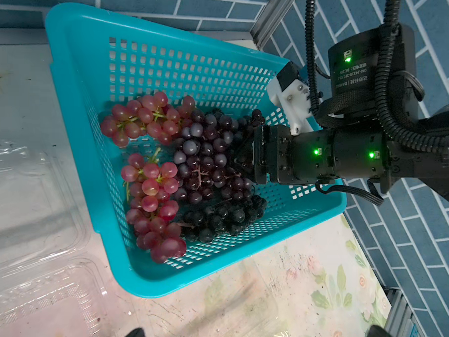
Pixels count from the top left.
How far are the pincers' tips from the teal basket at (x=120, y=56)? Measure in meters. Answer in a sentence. The teal basket is located 0.296 meters from the end effector's fingertips.
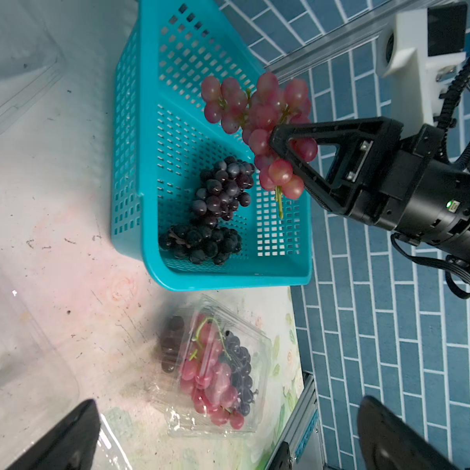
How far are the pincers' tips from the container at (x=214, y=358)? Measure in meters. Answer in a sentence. The container at (x=214, y=358) is located 0.201 meters from the end effector's fingertips.
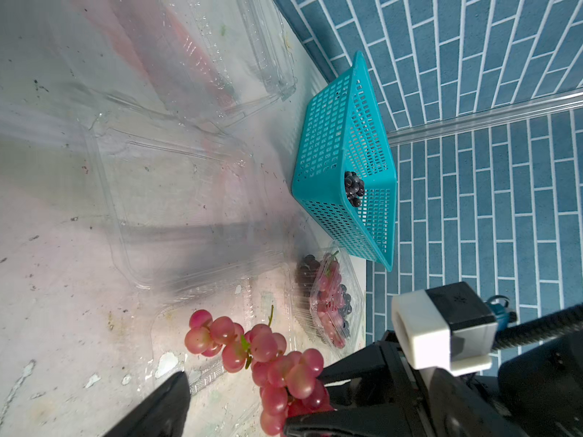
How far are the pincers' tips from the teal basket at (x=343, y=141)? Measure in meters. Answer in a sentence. The teal basket is located 0.284 meters from the end effector's fingertips.
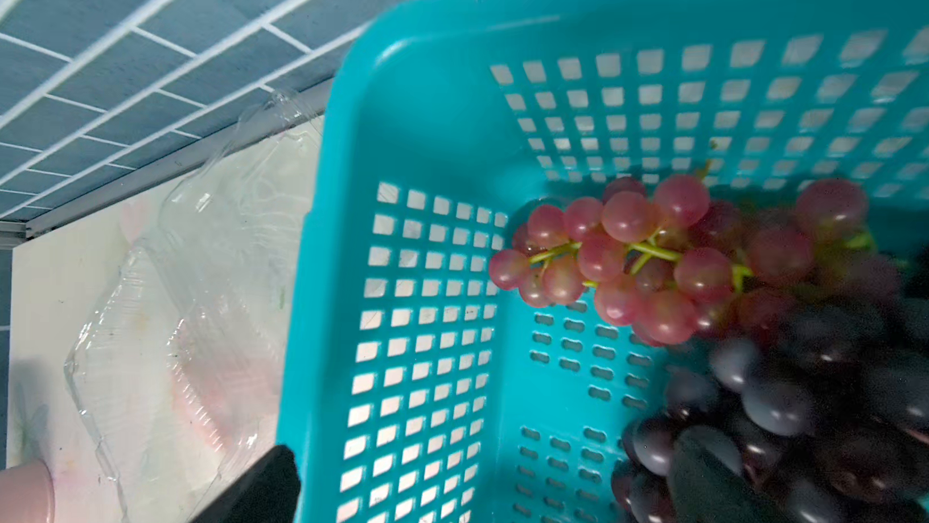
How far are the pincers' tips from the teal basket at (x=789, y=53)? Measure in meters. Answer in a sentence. The teal basket is located 0.124 meters from the end effector's fingertips.
